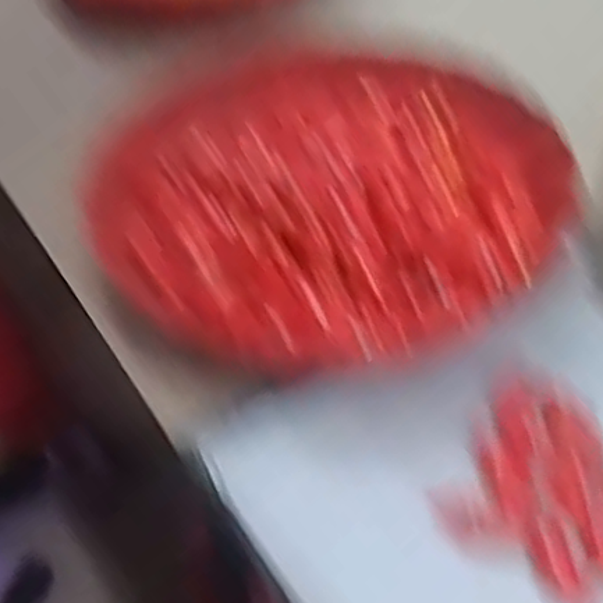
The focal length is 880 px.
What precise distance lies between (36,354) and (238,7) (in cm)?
41.9

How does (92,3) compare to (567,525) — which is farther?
(92,3)

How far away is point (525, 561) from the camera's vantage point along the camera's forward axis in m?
0.356

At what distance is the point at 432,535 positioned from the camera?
0.368m

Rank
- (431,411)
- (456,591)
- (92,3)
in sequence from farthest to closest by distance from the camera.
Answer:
(92,3) > (431,411) > (456,591)

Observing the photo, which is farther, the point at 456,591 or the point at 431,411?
the point at 431,411

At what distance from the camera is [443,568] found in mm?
362

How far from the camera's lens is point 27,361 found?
0.855 metres

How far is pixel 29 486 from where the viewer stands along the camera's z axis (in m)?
1.183

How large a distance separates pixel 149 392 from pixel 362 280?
0.118 meters

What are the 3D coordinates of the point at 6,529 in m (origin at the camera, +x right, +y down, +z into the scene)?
(-0.393, 0.305, 1.168)

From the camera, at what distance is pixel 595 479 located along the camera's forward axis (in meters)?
0.365

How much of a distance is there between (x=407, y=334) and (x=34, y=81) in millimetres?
520

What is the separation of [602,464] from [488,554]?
0.212 feet

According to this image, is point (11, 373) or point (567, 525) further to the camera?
point (11, 373)

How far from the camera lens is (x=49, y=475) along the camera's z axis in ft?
3.896

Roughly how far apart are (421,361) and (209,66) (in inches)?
9.81

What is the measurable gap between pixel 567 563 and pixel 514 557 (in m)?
0.021

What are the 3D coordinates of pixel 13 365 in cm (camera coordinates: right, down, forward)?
(-27.3, 6.2, 84.2)

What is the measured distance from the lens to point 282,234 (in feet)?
1.449

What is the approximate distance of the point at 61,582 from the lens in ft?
3.783

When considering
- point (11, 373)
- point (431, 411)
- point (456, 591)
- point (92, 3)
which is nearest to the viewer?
point (456, 591)

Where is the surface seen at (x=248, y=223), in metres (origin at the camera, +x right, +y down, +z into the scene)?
(-0.026, -0.039, 0.445)
